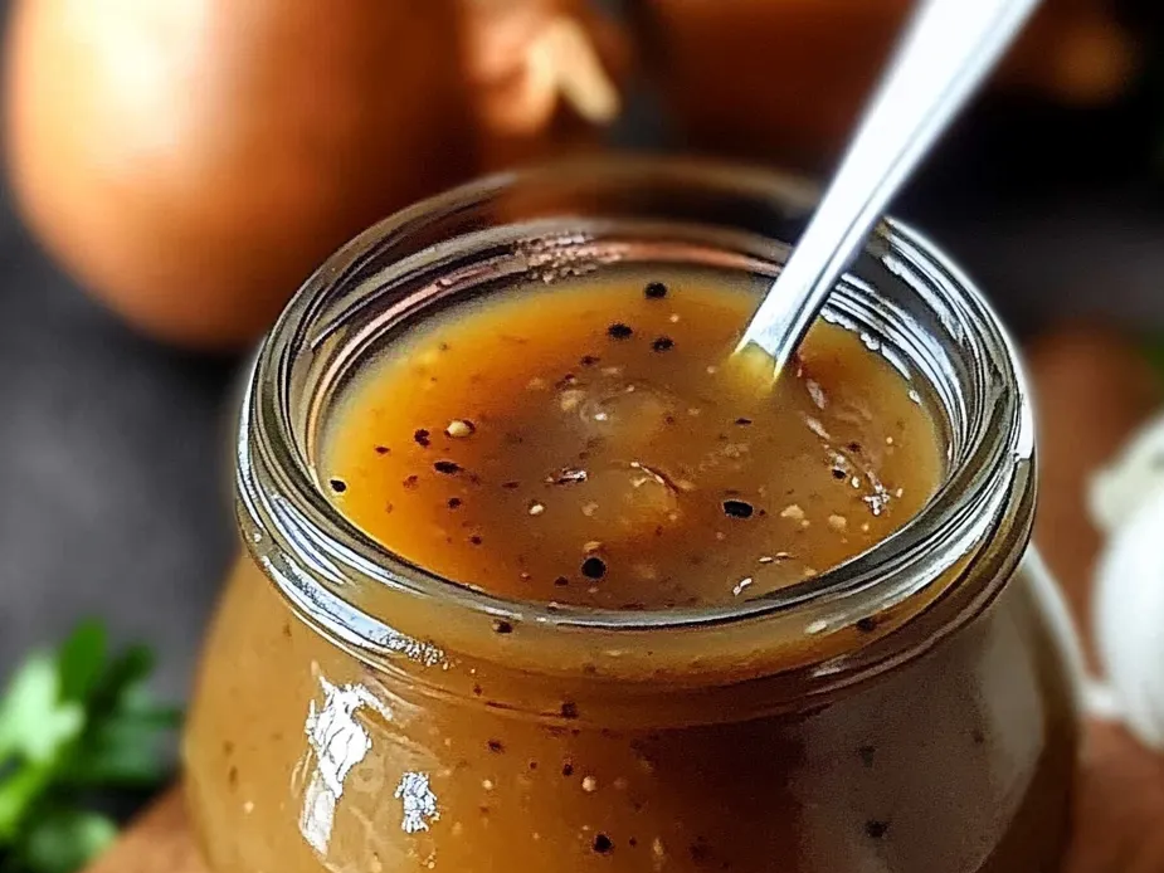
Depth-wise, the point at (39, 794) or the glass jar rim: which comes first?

the glass jar rim

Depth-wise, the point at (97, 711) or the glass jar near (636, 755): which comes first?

the glass jar near (636, 755)

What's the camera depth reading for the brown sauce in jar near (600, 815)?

11.2 in

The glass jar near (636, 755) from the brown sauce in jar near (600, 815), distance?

0.3 in

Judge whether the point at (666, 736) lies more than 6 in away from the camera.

yes

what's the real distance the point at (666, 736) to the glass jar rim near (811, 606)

0.7 in

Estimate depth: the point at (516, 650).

10.9 in

